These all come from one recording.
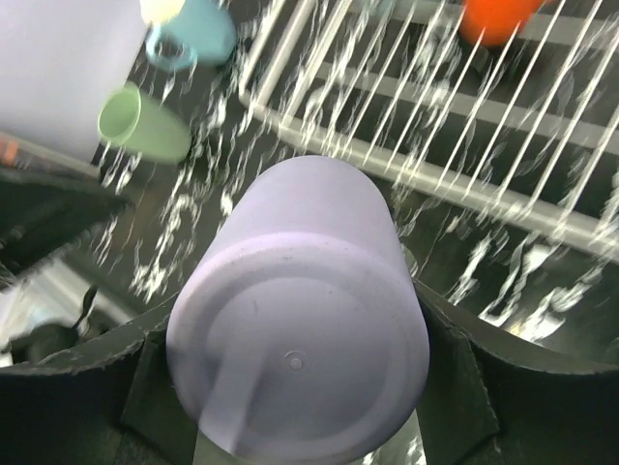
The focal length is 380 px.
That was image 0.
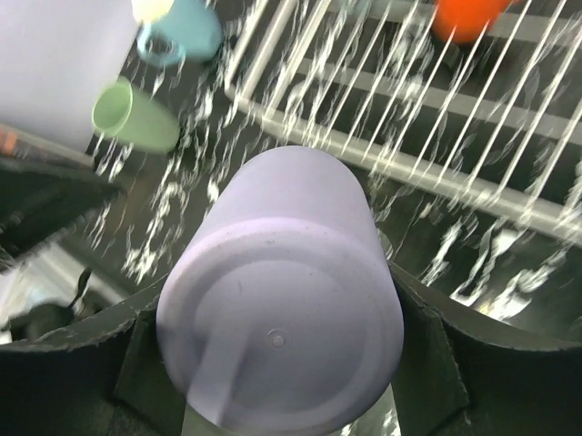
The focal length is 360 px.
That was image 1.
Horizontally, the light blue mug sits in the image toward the left.
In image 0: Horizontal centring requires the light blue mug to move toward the right.
